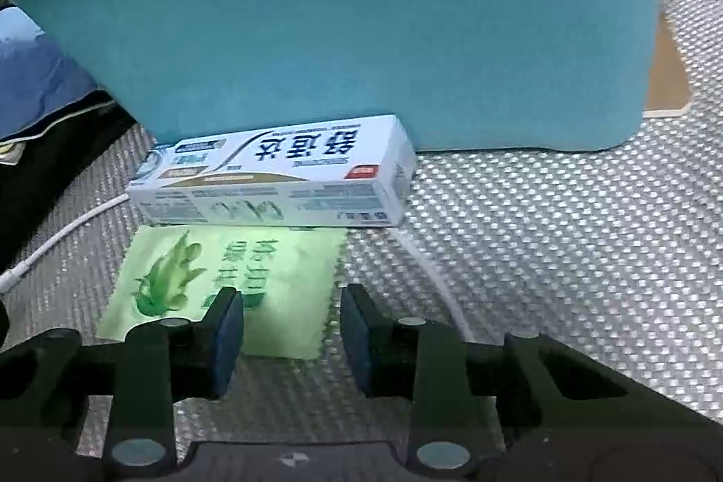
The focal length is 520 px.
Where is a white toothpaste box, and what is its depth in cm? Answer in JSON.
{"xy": [343, 170], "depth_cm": 16.4}
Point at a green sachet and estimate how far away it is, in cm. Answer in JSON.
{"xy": [175, 270], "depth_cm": 20.7}
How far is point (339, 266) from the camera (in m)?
0.174
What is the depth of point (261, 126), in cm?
20.2
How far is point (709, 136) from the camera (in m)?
0.136
